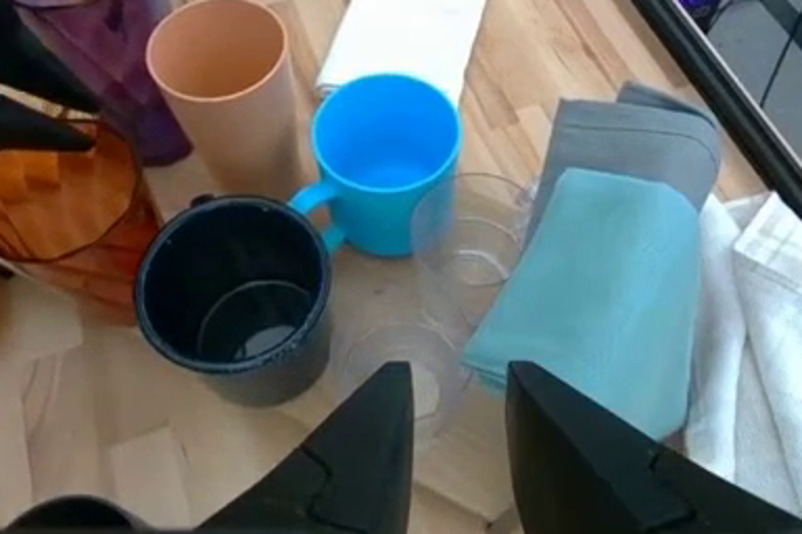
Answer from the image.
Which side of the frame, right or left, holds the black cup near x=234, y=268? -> left
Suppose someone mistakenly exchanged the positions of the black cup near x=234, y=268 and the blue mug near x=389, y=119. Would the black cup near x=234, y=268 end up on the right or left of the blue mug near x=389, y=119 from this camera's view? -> right
